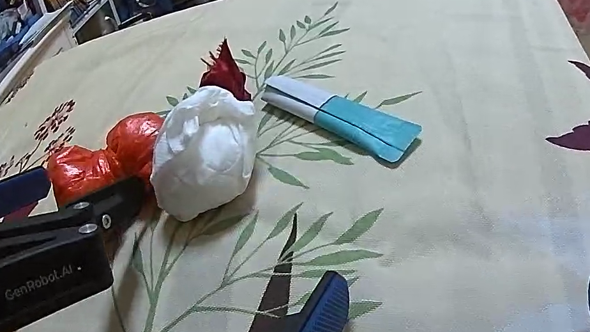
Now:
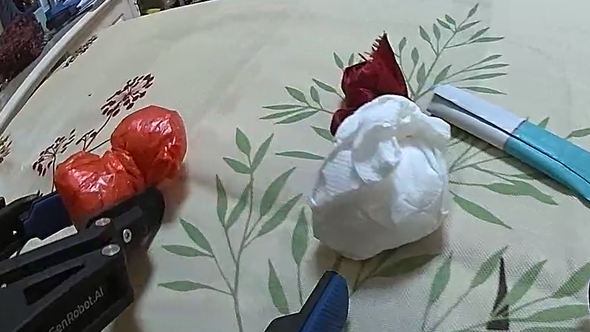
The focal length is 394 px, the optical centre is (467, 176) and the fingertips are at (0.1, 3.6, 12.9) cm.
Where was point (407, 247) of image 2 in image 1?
[223, 208]
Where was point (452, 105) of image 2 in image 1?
[277, 91]
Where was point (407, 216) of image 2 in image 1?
[209, 178]
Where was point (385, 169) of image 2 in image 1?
[186, 141]
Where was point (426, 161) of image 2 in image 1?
[230, 135]
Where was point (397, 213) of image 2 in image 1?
[201, 176]
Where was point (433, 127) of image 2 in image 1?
[238, 108]
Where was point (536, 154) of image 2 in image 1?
[339, 123]
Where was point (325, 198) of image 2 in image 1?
[155, 171]
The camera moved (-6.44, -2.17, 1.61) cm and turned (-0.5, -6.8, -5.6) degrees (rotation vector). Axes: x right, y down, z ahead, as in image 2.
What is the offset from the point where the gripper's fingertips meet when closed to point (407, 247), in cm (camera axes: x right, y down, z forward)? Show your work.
In image 1: (223, 208)
Lens distortion: too large to triangulate
Estimated depth ≈ 14.1 cm
Right of the camera = (x - centre x) * depth / focal length = (407 - 467) * 14.1 / 394 = -2.1 cm
Down from the camera = (y - centre y) * depth / focal length = (247 - 176) * 14.1 / 394 = 2.5 cm
From the fingertips = (right, down, depth) - fingertips = (-2.1, 2.5, 14.1) - (0.1, 3.6, 12.9) = (-2.2, -1.1, 1.2) cm
Would closing now pinch that exact spot? maybe
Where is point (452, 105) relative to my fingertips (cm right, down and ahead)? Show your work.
In image 1: (277, 91)
Lens distortion: too large to triangulate
Estimated depth ≈ 17.8 cm
Right of the camera = (x - centre x) * depth / focal length = (452 - 467) * 17.8 / 394 = -0.7 cm
Down from the camera = (y - centre y) * depth / focal length = (105 - 176) * 17.8 / 394 = -3.2 cm
From the fingertips = (right, down, depth) - fingertips = (-0.7, -3.2, 17.8) - (0.1, 3.6, 12.9) = (-0.8, -6.8, 4.9) cm
Would closing now pinch that exact spot? no
